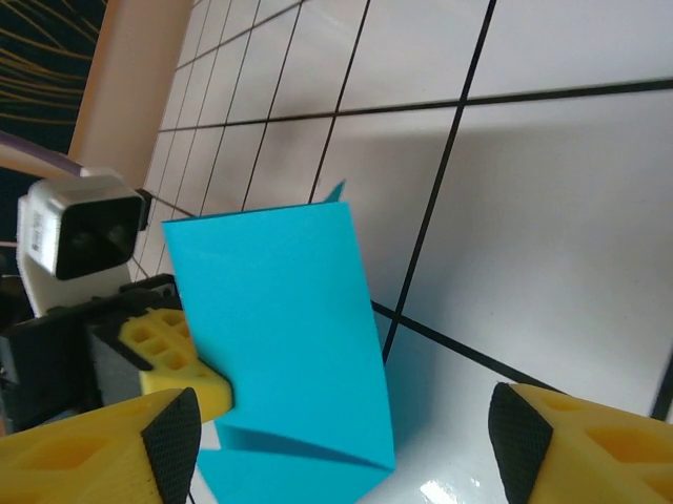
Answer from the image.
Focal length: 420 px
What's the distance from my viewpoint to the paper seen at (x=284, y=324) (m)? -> 0.16
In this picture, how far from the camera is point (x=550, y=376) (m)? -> 0.13
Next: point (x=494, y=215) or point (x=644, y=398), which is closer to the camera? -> point (x=644, y=398)
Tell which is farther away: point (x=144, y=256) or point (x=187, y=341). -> point (x=144, y=256)
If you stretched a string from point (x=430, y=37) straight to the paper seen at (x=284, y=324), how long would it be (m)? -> 0.16
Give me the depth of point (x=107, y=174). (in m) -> 0.21
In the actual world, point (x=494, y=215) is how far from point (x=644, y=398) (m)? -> 0.08
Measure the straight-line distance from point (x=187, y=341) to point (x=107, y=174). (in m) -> 0.09
